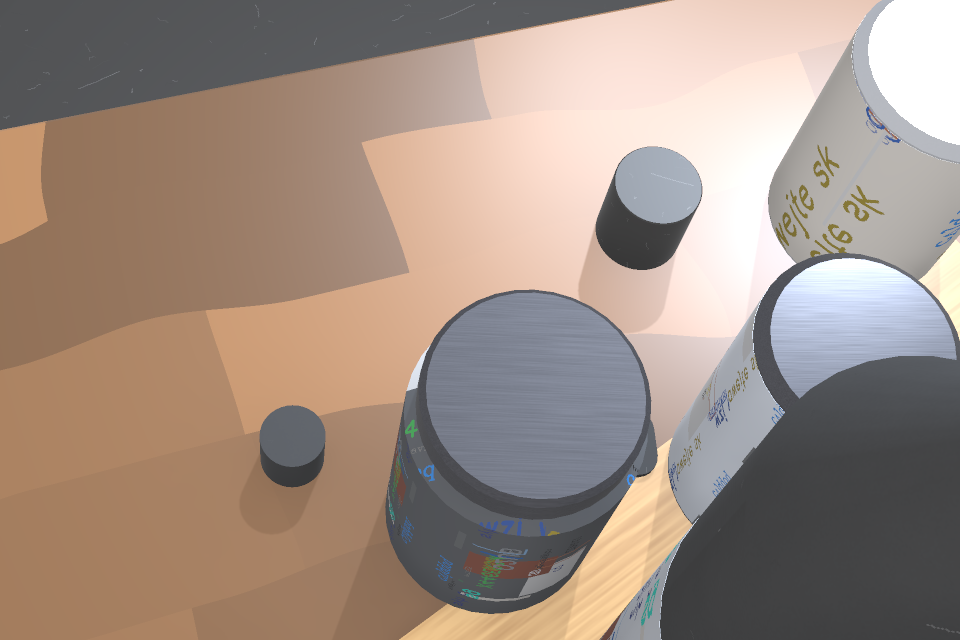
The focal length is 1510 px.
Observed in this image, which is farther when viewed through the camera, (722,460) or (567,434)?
(722,460)

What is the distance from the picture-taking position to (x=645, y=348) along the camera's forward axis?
58.7cm

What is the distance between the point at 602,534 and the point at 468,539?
4.10 inches

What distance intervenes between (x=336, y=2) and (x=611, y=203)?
3.541 ft

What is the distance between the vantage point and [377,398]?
565 millimetres

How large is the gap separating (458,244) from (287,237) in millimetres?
67

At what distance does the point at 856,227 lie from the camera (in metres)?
0.562

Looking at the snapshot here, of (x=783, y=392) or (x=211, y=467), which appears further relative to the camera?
(x=211, y=467)

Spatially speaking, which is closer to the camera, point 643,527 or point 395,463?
point 395,463

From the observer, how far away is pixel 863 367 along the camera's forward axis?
0.325m

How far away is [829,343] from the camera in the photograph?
45.6cm

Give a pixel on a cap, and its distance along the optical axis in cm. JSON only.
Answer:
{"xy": [292, 446], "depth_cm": 53.0}

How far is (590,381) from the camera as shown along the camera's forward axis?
0.445m

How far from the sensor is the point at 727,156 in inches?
24.77

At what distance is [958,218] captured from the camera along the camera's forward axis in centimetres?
54.9

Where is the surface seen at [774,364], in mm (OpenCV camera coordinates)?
(88, 13, 452)

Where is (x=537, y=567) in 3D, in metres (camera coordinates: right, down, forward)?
(0.018, 0.078, 0.477)

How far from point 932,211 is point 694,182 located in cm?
8.9
